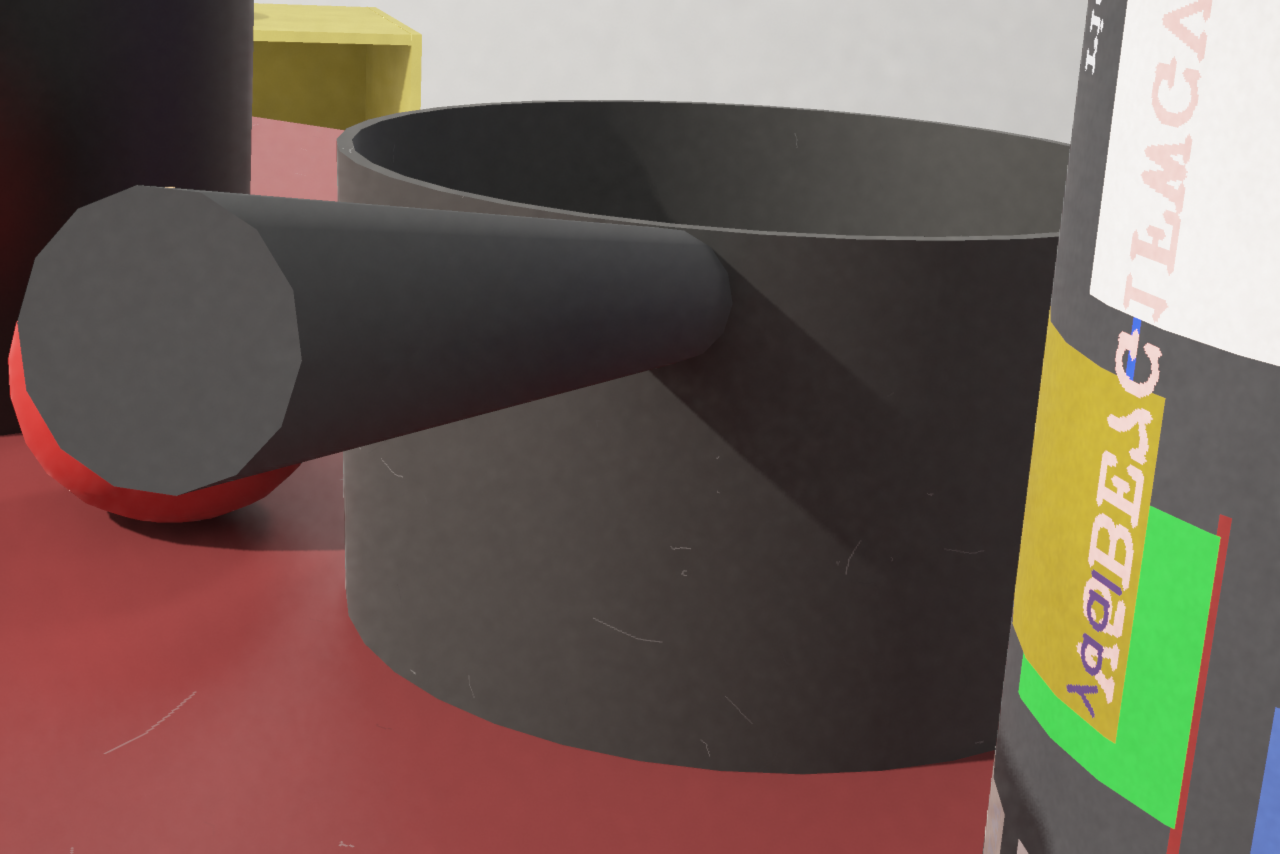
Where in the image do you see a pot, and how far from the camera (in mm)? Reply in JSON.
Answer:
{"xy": [638, 512], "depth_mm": 304}

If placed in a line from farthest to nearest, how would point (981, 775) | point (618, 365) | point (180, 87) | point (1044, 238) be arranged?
point (180, 87), point (981, 775), point (1044, 238), point (618, 365)

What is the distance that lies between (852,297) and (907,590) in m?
0.053

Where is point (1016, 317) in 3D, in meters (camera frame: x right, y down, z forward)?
(0.062, -0.018, 0.299)

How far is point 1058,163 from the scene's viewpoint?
1.345 ft

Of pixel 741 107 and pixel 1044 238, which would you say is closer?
pixel 1044 238

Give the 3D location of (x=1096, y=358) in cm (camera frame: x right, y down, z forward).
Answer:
(3.7, -0.5, 14.6)

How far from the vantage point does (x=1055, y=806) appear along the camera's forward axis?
154mm

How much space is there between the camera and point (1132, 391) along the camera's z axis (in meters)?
0.141

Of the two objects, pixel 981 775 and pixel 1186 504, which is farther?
pixel 981 775

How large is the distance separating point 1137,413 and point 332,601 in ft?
0.859

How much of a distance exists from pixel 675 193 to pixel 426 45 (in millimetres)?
2801

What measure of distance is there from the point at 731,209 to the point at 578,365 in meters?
0.253

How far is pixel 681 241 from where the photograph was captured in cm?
27.1

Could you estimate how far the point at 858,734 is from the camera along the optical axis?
12.45 inches

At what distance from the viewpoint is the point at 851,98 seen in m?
3.404

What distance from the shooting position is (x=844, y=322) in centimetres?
29.1

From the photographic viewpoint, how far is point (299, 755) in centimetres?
31.3
